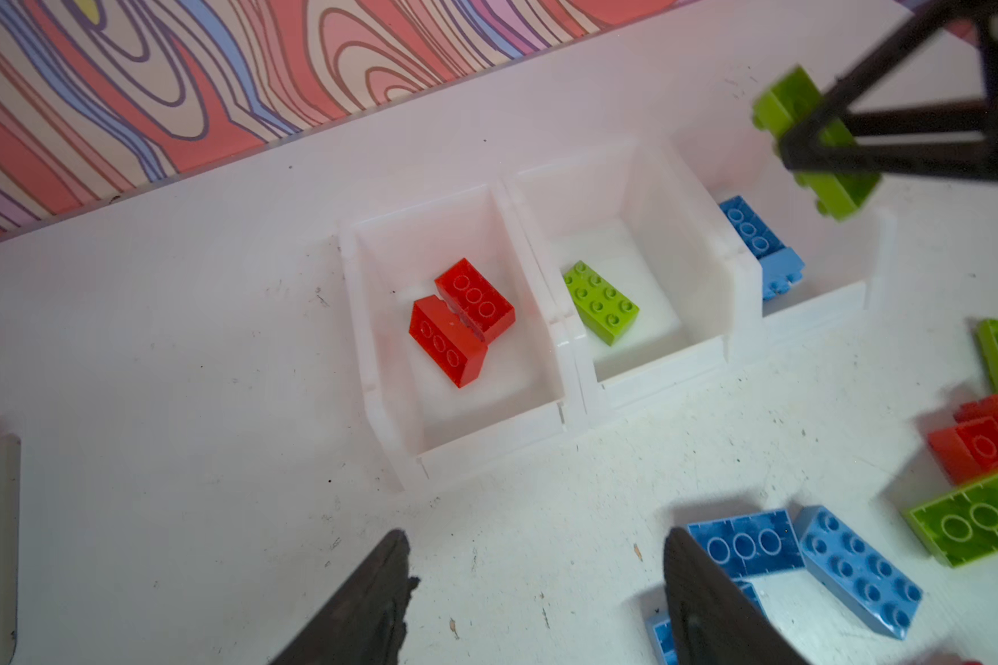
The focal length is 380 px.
Taking the lime green lego at <986, 530> as reference, the red rectangular plastic brick at <448, 340> appears on the left side in the photo.
The way the lime green lego at <986, 530> must go, vertically in the frame, to land at the red rectangular plastic brick at <448, 340> is up.
For the lime green lego at <986, 530> versus the small open-topped white plastic bin at <444, 428> in the camera frame, the vertical direction is down.
Which way the small open-topped white plastic bin at <444, 428> moves to reach the lime green lego at <986, 530>, left or right in the image: right.
